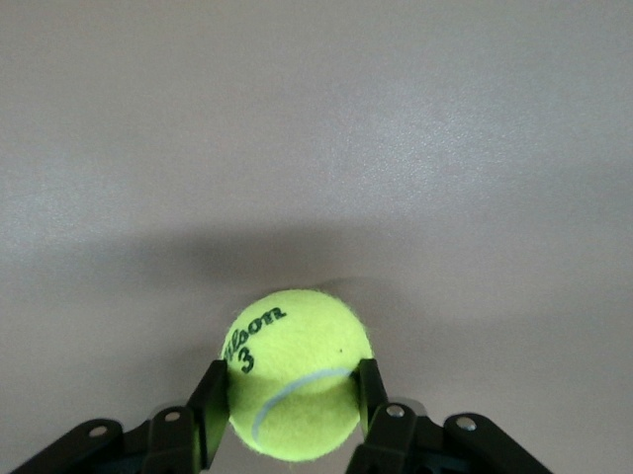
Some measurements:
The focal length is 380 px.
larger camera distance point (230, 246) or the ball at (297, 373) = point (230, 246)
point (410, 284) z-depth (cm) = 19.2
farther item, point (252, 372) vs point (493, 60) = point (493, 60)
est. distance point (230, 246) to the ball at (297, 373) (cm) = 7.9
distance from camera to point (235, 299) (cm) = 19.6
point (158, 353) camera depth (cm) = 20.0
measured depth of point (528, 366) (cm) = 19.5
